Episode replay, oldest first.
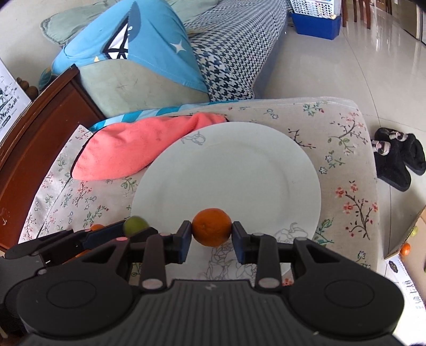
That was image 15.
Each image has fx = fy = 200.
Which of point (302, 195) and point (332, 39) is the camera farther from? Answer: Point (332, 39)
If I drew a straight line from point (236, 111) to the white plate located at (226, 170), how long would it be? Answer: 4.5 inches
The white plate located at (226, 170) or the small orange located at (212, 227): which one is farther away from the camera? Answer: The white plate
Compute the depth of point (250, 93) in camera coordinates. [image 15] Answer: 19.6 inches
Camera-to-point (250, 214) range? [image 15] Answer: 7.4 inches
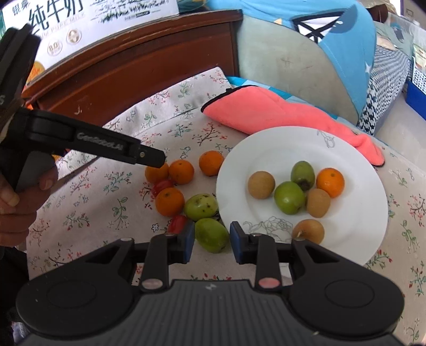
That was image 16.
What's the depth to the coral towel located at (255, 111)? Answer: 11.1 inches
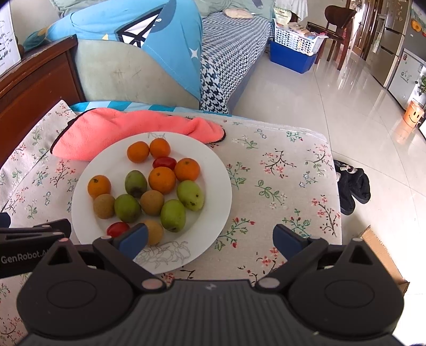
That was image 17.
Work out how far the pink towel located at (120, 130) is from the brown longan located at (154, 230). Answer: 7.3 inches
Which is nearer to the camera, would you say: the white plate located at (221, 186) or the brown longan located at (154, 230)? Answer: The brown longan
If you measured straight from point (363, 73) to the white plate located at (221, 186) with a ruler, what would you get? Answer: 130.2 inches
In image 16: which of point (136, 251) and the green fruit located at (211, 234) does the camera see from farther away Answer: The green fruit located at (211, 234)
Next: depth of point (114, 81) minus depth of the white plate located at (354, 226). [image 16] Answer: 5.3 inches
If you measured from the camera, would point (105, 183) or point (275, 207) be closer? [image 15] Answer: Point (275, 207)
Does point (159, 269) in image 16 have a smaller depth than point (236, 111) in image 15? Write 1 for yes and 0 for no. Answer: 1
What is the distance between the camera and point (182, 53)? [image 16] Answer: 13.6 inches
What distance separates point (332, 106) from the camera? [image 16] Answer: 12.4 inches
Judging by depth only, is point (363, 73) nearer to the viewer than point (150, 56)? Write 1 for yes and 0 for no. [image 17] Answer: 0
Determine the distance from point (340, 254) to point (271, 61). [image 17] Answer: 71.9 inches
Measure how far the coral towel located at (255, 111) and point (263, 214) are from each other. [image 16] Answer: 6.5 inches
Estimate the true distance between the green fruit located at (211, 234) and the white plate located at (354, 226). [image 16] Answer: 6.0 inches
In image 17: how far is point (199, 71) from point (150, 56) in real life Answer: 4.0 inches
